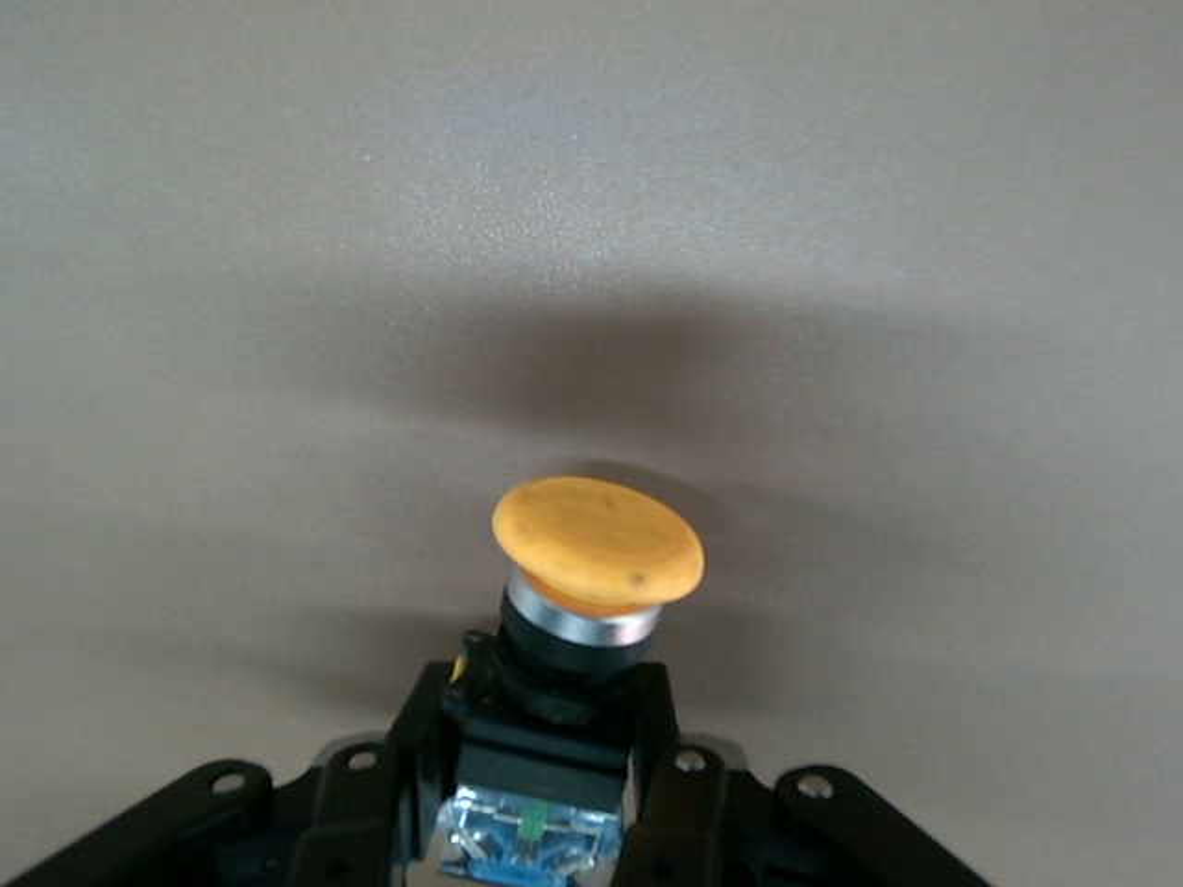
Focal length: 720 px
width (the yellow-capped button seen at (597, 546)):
4 cm.
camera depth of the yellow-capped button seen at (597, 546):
12 cm.
